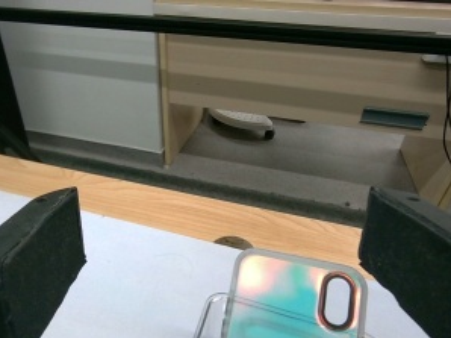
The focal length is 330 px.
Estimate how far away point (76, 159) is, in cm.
169.4
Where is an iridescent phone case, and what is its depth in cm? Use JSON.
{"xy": [292, 319], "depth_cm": 18.9}
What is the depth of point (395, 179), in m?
1.57
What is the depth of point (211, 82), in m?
1.35
